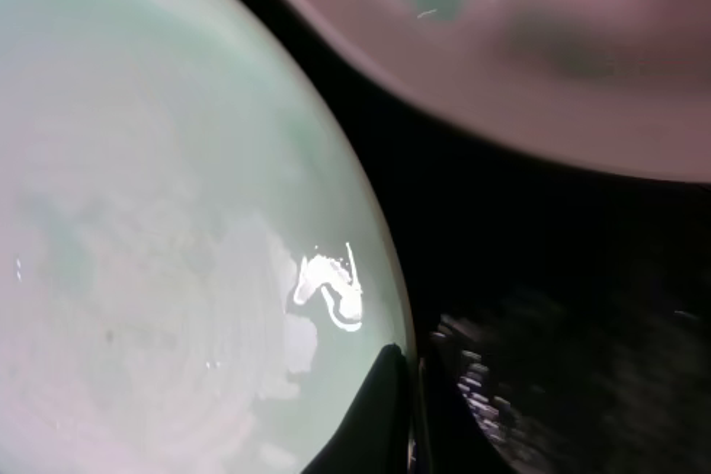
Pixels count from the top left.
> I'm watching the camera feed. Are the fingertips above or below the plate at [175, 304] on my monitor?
In the picture, the fingertips are below the plate at [175, 304].
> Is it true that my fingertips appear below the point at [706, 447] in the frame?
No.
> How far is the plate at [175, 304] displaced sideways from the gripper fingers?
Lining my fingers up with the plate at [175, 304] takes a sideways move of 6.3 cm left.
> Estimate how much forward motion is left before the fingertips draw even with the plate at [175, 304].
The approach-axis offset between the TCP and the plate at [175, 304] is 3.6 cm.
